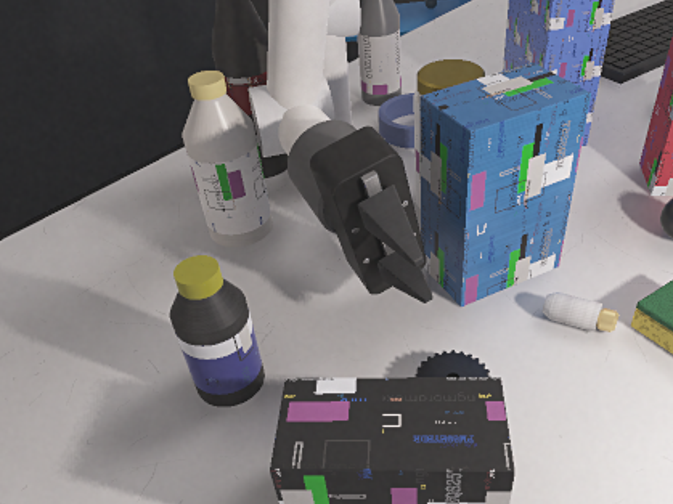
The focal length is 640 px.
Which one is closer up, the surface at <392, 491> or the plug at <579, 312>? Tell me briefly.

Should be the surface at <392, 491>.

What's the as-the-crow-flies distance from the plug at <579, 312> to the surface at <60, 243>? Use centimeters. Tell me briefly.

Just about 49.8 centimeters.

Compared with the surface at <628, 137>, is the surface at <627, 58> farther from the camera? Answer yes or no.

yes

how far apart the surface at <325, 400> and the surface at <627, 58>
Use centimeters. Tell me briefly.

I'd say 68.6 centimeters.

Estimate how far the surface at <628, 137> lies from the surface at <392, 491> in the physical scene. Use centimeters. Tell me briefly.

They're about 54.2 centimeters apart.

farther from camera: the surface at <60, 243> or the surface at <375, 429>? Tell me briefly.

My answer is the surface at <60, 243>.

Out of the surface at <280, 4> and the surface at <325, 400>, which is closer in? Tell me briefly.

Should be the surface at <325, 400>.

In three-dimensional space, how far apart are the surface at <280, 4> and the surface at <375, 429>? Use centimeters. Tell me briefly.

They're about 33.1 centimeters apart.

